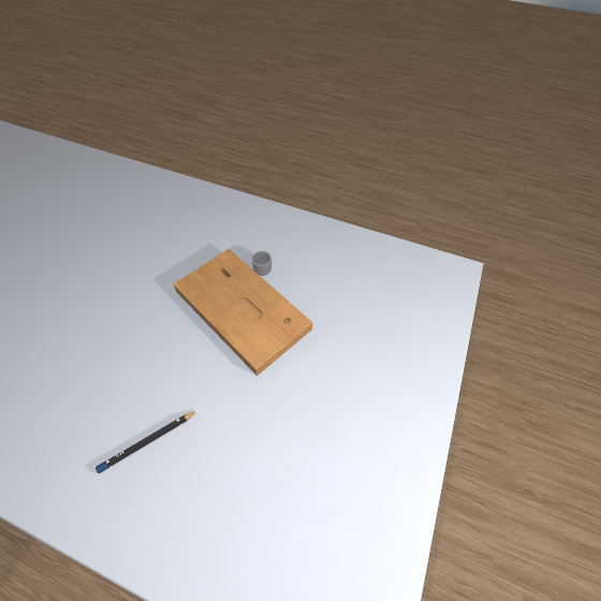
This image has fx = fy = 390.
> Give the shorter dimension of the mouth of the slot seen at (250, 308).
About 1.6 cm
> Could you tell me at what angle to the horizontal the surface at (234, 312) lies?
About 0°
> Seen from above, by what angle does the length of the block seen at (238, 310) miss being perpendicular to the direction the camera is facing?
About 46°
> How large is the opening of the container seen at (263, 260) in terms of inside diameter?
About 2.9 cm
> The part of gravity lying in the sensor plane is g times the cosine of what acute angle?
About 55°
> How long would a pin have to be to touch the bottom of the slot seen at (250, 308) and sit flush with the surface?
About 0.4 cm
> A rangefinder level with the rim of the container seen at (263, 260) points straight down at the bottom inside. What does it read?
About 2.1 cm
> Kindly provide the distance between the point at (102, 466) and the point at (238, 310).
About 26.7 cm
